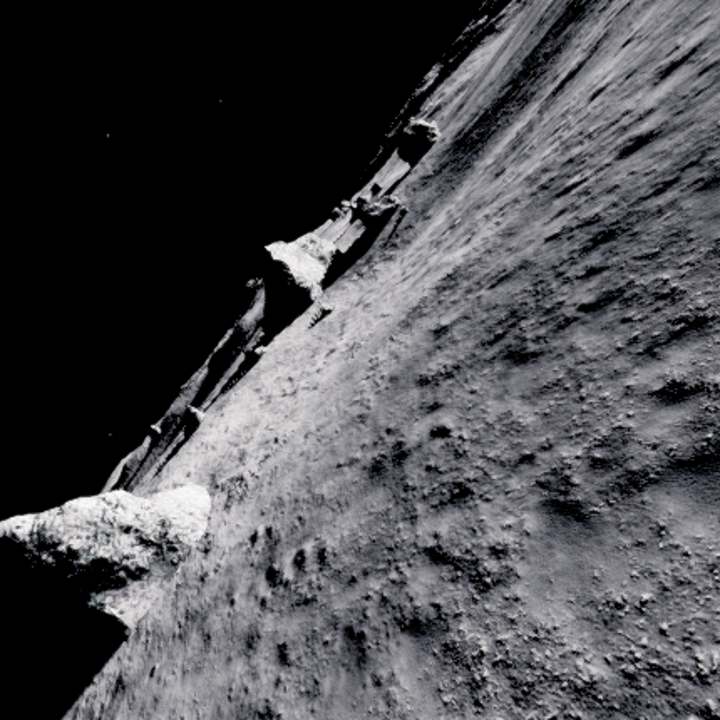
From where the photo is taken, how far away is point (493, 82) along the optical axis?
5864 centimetres

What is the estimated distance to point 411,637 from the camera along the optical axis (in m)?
7.38

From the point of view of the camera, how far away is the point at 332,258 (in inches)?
2415

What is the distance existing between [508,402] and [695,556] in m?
4.65

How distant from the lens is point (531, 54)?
1849 inches

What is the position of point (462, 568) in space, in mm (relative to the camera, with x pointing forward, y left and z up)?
(7444, -1460, -2970)

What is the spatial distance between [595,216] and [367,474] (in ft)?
24.6

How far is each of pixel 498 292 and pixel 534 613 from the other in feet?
28.9

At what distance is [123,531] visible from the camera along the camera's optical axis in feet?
61.6

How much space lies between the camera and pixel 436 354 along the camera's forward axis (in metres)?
14.0

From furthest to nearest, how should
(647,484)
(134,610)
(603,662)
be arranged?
1. (134,610)
2. (647,484)
3. (603,662)

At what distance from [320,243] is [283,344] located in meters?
17.3

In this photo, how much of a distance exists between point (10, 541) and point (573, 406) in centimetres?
1819

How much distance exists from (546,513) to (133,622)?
54.4ft

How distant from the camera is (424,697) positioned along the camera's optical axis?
644cm

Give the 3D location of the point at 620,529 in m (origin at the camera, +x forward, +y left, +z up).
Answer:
(5.76, -2.85, -1.87)

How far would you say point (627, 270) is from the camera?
899 centimetres

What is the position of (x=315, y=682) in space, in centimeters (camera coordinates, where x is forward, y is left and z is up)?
(853, 73, -531)

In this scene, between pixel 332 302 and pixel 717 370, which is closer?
pixel 717 370

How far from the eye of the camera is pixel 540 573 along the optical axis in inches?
247

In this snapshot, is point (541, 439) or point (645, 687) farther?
point (541, 439)

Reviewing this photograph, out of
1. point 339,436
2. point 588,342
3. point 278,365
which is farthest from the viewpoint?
point 278,365

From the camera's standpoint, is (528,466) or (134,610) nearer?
(528,466)
